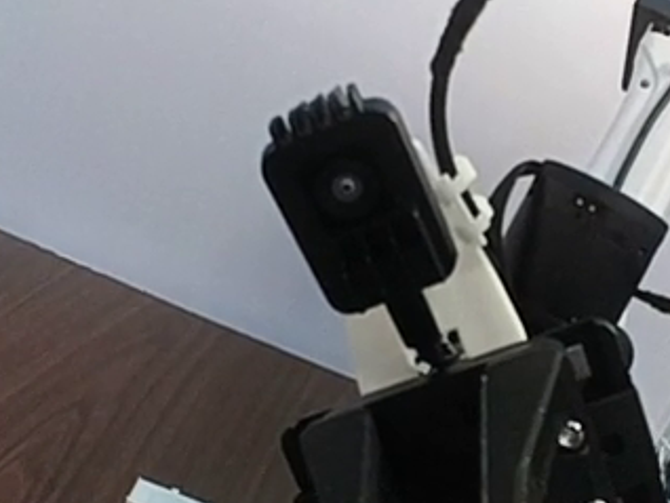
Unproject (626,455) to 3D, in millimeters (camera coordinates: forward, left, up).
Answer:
(171, -77, -53)

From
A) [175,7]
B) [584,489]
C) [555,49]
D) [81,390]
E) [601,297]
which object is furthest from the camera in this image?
[175,7]

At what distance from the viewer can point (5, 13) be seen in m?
0.742

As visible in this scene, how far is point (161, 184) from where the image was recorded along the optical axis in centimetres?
75.2

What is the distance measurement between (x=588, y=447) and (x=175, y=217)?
0.644 meters

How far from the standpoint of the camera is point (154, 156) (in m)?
0.747

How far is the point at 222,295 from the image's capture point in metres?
0.761

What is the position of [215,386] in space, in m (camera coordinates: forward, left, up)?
(0.586, 0.101, -0.111)

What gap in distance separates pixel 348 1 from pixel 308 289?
30.2cm

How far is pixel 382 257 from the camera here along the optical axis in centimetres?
17.4

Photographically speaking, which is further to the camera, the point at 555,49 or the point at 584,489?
the point at 555,49

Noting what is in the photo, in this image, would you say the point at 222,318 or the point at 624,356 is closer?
the point at 624,356

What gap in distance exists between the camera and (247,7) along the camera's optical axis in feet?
2.327

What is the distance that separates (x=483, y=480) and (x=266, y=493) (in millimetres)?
362

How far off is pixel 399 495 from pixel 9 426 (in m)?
0.341

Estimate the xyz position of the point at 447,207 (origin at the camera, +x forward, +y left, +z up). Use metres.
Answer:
(0.194, -0.031, 0.012)

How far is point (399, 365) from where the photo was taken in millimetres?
196

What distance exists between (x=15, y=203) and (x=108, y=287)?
0.193 meters

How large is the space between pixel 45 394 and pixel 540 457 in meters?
0.422

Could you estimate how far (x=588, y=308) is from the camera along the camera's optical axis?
0.243 m

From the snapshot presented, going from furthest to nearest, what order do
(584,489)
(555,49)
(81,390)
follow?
(555,49) > (81,390) > (584,489)

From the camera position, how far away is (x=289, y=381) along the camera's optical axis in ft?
2.118

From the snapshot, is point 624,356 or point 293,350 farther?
point 293,350
